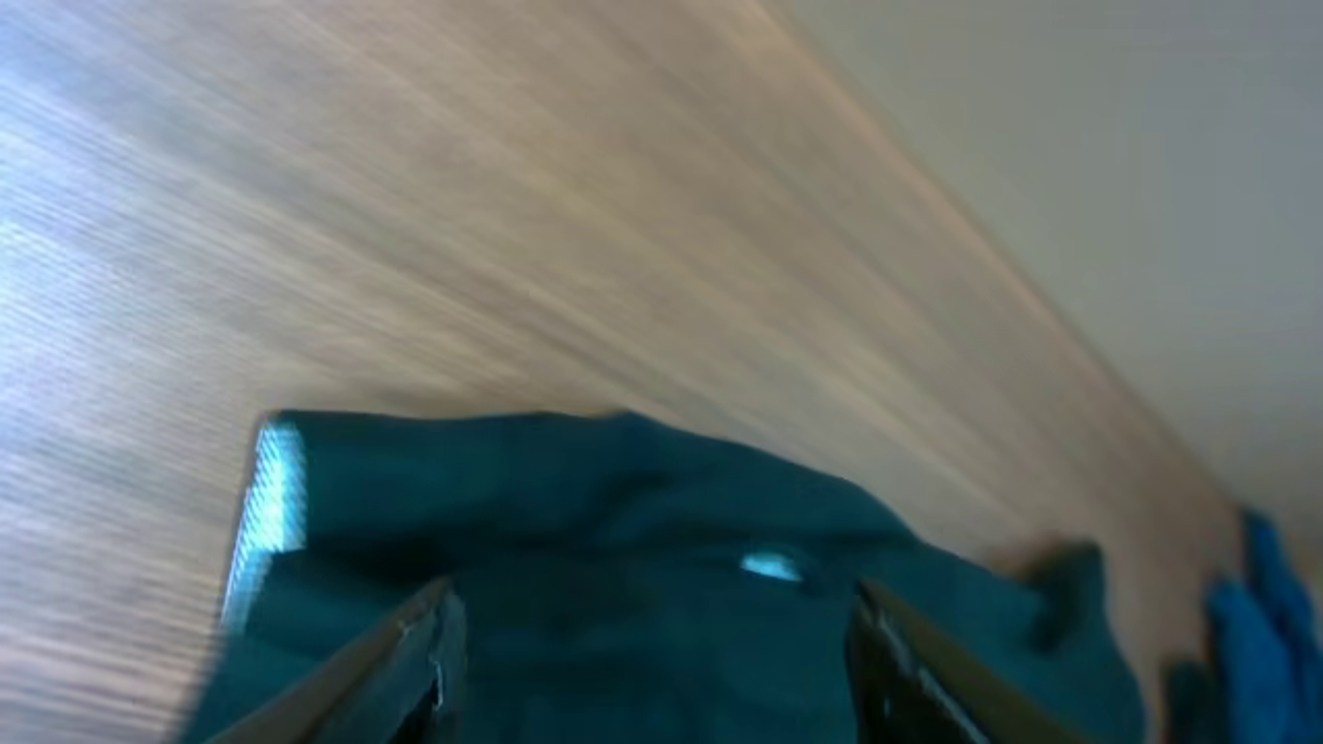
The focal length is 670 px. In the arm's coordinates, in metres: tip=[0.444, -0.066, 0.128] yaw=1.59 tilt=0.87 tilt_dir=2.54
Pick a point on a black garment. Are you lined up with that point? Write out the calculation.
Black garment: at (594, 523)
Going straight down, the gripper lands at: (411, 560)
Offset right in the picture: about 0.061 m
Offset up in the picture: about 0.012 m
Picture right, in the arm's axes = (cos(yaw), sin(yaw)) = (cos(1.59), sin(1.59)) = (-0.019, 1.000)
Picture up, in the arm's axes = (-sin(yaw), cos(yaw)) = (-1.000, -0.019)
Move = offset right * picture right + offset up * picture up = 0.061 * (-0.019, 1.000) + 0.012 * (-1.000, -0.019) = (-0.013, 0.061) m
Target = tip + move = (0.444, -0.066) + (-0.013, 0.061) = (0.431, -0.005) m
Length of the move = sqrt((-0.013)^2 + 0.061^2) = 0.062 m
Lined up (within 0.02 m)? 0.062 >= 0.02, so no
